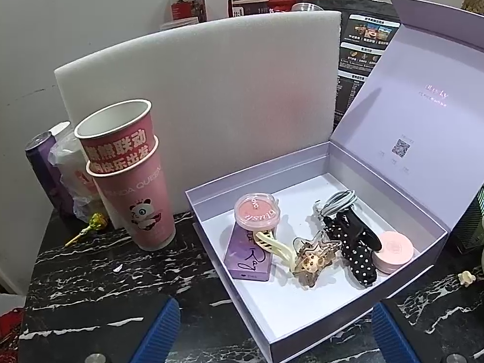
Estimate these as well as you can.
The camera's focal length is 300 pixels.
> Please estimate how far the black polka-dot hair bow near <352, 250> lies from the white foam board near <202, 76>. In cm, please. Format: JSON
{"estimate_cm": 25.8}
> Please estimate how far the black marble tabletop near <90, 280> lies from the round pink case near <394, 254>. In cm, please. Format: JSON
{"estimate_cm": 37.8}
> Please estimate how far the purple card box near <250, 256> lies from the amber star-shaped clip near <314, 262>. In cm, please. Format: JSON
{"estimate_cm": 7.4}
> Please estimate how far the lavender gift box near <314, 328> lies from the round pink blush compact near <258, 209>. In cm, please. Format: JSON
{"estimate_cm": 14.8}
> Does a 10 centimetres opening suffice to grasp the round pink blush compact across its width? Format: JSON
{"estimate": true}
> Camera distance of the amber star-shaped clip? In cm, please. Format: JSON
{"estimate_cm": 29.9}
